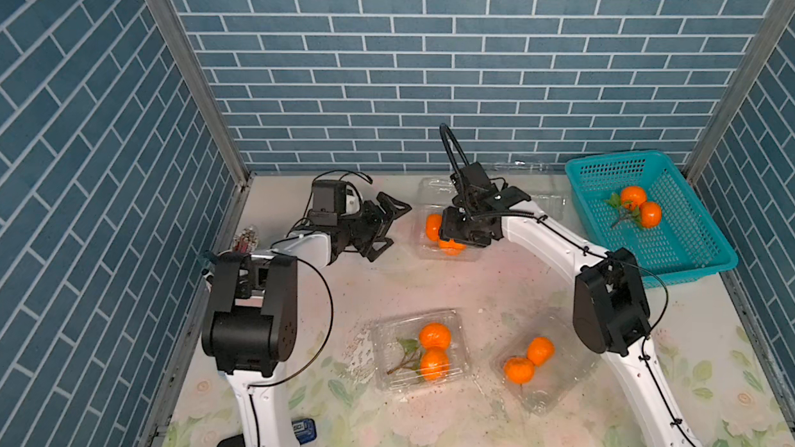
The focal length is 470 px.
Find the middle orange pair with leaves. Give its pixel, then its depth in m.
(631, 197), 1.129 m
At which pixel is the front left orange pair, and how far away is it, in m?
(428, 354), 0.866 m
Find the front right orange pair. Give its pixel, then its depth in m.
(520, 370), 0.853 m
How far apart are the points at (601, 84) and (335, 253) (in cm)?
70.0
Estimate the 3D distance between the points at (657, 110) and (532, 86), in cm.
31.9
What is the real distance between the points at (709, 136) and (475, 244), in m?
0.67
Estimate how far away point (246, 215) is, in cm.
115.3
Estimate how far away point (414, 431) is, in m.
0.83
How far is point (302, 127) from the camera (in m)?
1.16
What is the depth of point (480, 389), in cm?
88.2
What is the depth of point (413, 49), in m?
1.00
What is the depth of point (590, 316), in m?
0.63
